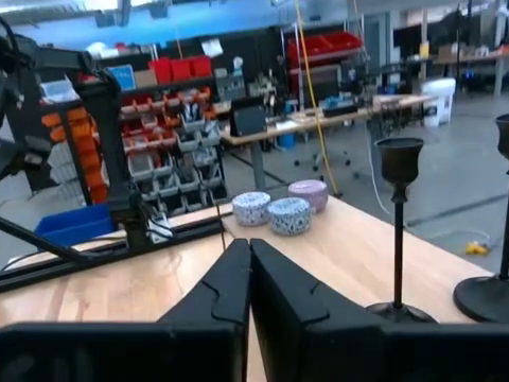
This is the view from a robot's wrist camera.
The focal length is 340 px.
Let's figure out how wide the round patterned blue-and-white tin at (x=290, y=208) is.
Around 5.7 cm
